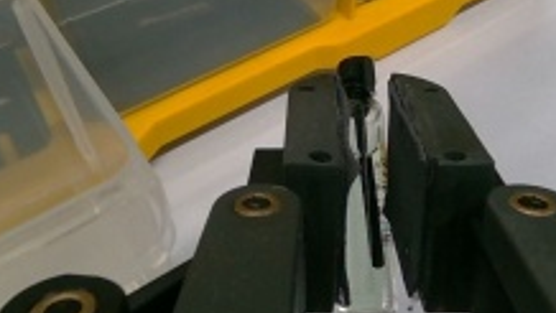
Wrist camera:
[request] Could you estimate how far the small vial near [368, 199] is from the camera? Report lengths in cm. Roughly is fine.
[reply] 9 centimetres, roughly.
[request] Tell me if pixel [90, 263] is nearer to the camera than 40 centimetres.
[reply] yes
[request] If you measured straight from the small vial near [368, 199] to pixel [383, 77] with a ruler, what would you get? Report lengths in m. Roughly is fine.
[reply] Close to 0.17 metres.
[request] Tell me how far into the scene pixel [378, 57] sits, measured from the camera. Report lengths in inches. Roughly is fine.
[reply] I'd say 10 inches.
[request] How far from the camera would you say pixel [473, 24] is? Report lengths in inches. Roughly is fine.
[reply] It's about 11 inches away.
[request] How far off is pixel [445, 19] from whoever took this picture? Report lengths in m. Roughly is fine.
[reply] 0.27 metres.
